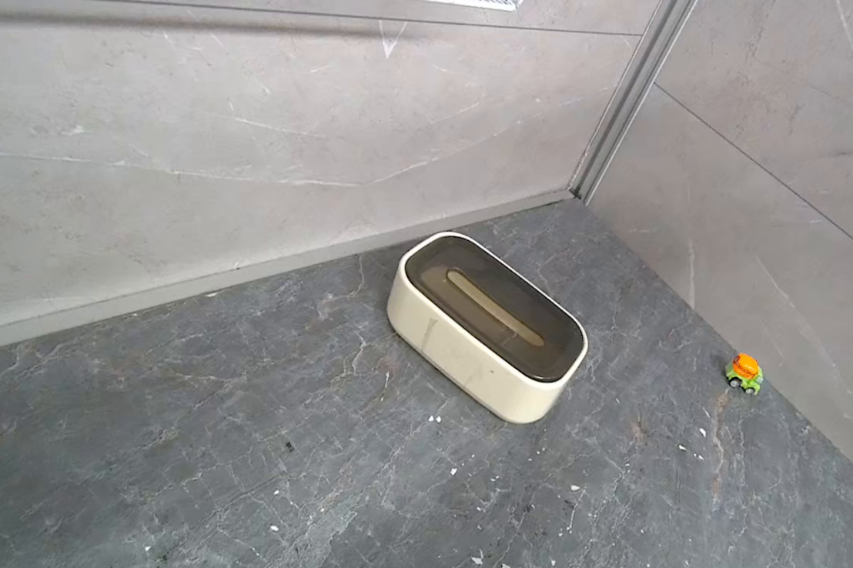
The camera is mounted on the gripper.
Input: Give me the longest visible dimension of the brown lid at (474, 288). Use millimeters.
Output: I'd guess 188 millimeters.
Input: which of the small toy car at (741, 371) and the brown lid at (474, 288) does the camera see from farther away
Output: The small toy car lies farther out.
